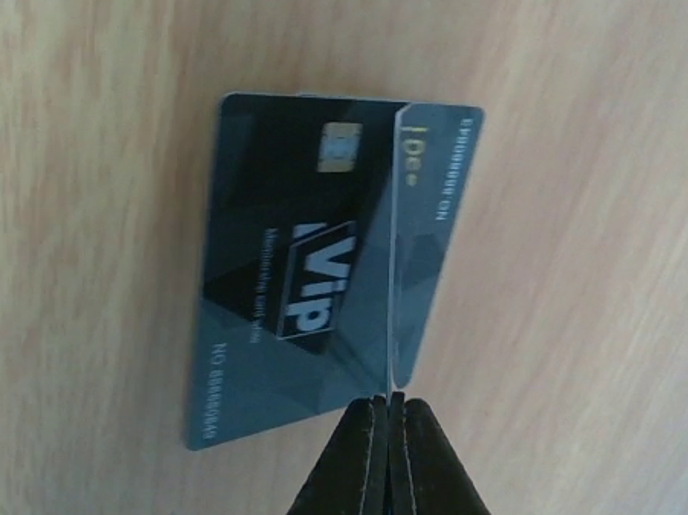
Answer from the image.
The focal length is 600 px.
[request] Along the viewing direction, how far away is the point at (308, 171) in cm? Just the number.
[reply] 12.5
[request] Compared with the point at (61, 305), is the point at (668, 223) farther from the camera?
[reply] yes
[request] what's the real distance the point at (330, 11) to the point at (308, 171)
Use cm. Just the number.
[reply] 3.2
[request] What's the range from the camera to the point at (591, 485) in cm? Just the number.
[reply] 31.4
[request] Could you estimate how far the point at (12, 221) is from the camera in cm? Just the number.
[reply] 10.0
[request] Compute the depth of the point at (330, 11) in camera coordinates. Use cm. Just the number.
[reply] 11.0
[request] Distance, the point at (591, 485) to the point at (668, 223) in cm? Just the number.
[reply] 16.1
